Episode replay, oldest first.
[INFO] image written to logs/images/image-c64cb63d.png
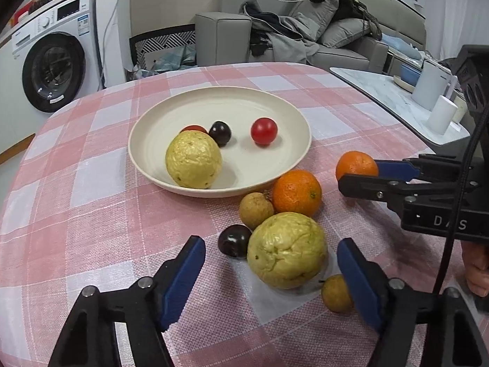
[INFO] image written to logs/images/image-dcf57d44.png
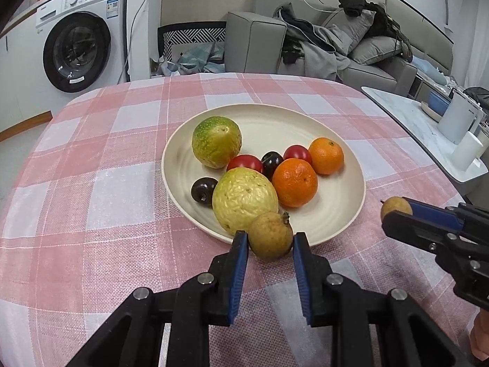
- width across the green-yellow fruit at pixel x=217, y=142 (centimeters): 4.6
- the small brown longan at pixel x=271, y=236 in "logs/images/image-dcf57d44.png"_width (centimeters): 2.5
